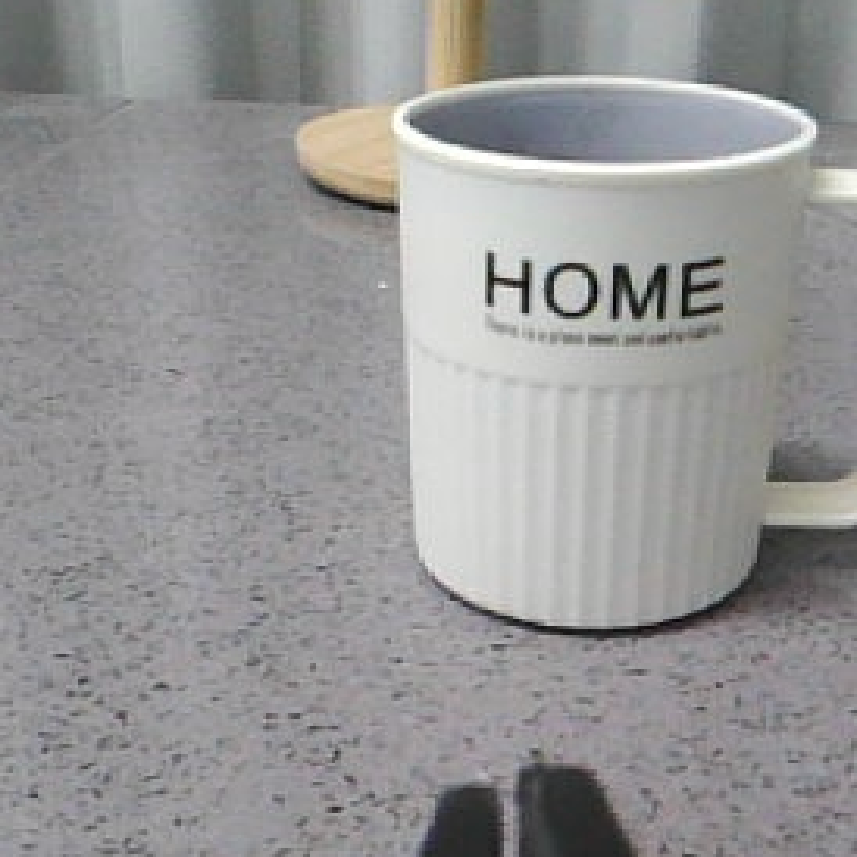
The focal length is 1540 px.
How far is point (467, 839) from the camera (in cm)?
10.2
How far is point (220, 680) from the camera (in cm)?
29.4
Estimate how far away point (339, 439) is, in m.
0.396
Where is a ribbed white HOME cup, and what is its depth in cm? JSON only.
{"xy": [598, 354], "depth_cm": 28.4}
